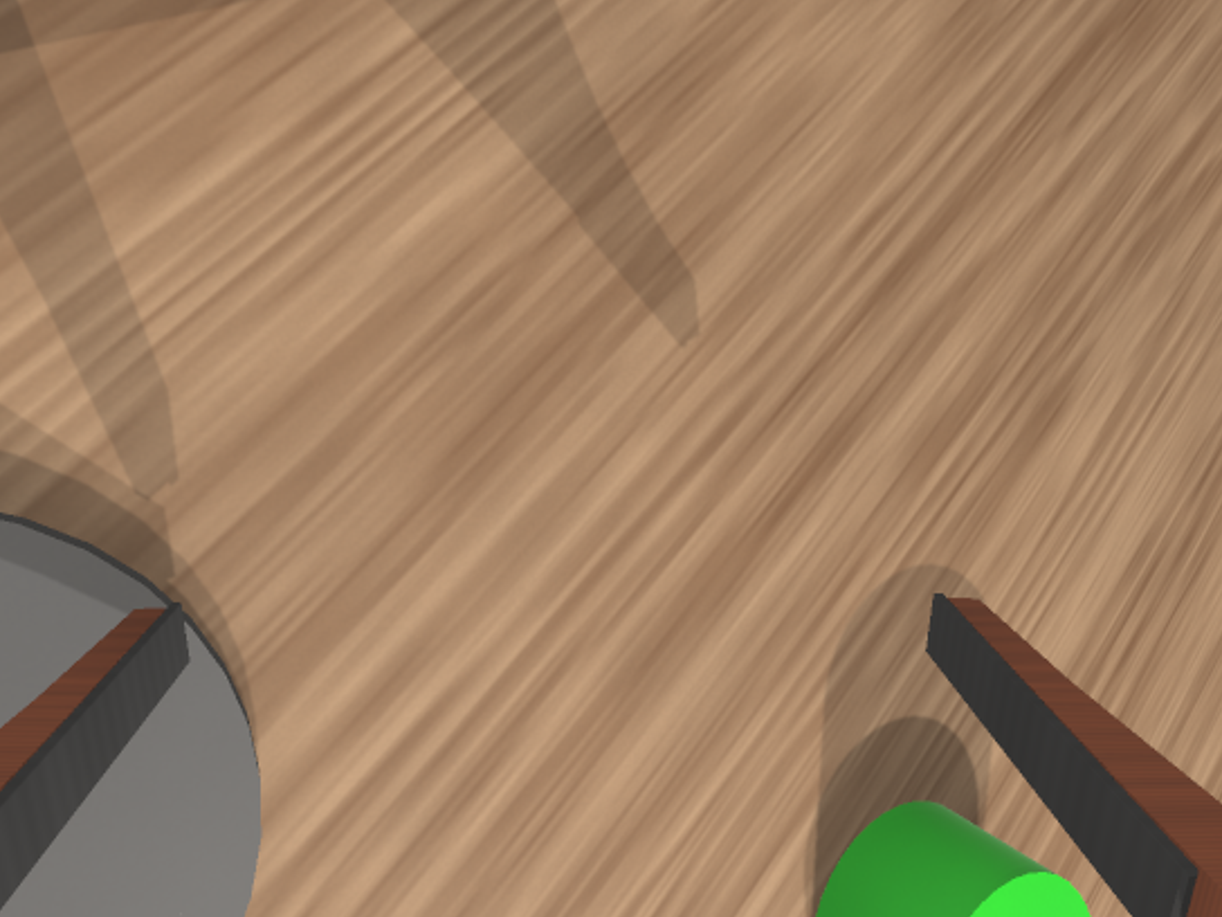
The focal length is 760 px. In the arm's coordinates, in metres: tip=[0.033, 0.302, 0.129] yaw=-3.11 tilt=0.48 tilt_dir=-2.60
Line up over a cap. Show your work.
Cap: at (946, 913)
Spot straight below the gripper: (482, 566)
Gap right in the picture ≈ 0.082 m
Gap up in the picture ≈ -0.070 m
Picture right, in the arm's axes = (cos(yaw), sin(yaw)) = (cos(-3.11), sin(-3.11)) = (-1.000, -0.032)
Picture up, in the arm's axes = (-sin(yaw), cos(yaw)) = (0.032, -1.000)
Move = gap right × picture right + gap up × picture up = 0.082 × (-1.000, -0.032) + (-0.070) × (0.032, -1.000) = (-0.084, 0.067) m
Target = tip + move = (0.033, 0.302) + (-0.084, 0.067) = (-0.051, 0.369) m
Distance to move = √((-0.084)² + 0.067²) = 0.107 m
Lined up already (within 0.02 m)? 0.107 ≥ 0.02, so no
